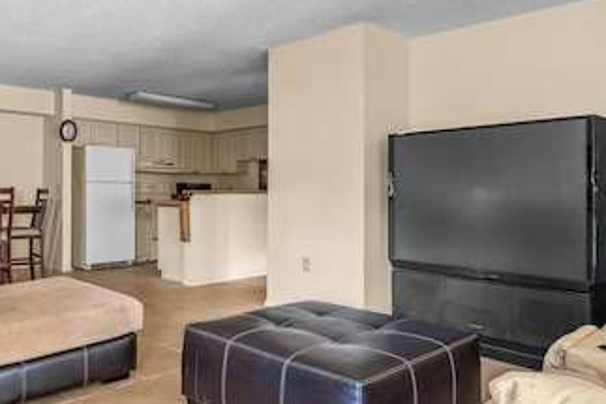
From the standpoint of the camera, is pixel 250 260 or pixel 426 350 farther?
pixel 250 260

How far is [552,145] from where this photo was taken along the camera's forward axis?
3231mm

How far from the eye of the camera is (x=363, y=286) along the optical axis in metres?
3.97

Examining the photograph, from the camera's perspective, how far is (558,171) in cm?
322

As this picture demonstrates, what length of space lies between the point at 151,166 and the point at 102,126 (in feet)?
3.12

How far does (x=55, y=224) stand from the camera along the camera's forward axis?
6043mm

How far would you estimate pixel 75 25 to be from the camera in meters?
3.59

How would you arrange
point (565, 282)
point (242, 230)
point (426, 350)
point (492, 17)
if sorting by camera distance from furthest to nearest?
point (242, 230) > point (492, 17) > point (565, 282) > point (426, 350)

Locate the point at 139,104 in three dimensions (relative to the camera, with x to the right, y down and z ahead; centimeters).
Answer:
(-232, -137, 682)

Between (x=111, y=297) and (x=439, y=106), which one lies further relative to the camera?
(x=439, y=106)

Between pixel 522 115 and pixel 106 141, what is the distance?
4.96 meters

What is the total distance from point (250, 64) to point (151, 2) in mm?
1786

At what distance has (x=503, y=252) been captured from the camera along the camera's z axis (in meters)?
3.42

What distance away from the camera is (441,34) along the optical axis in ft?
14.4

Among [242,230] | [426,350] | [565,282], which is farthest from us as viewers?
[242,230]

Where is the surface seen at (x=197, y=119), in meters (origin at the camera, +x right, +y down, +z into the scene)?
(-1.69, -1.29, 7.79)

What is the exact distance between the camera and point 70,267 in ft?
19.8

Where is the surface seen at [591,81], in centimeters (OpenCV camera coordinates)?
(186, -80, 384)

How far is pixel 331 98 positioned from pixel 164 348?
2275 millimetres

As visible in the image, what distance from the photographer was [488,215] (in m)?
3.48

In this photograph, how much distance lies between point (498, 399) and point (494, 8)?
3354mm

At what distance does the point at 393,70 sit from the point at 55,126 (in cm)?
418

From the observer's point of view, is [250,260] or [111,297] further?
[250,260]
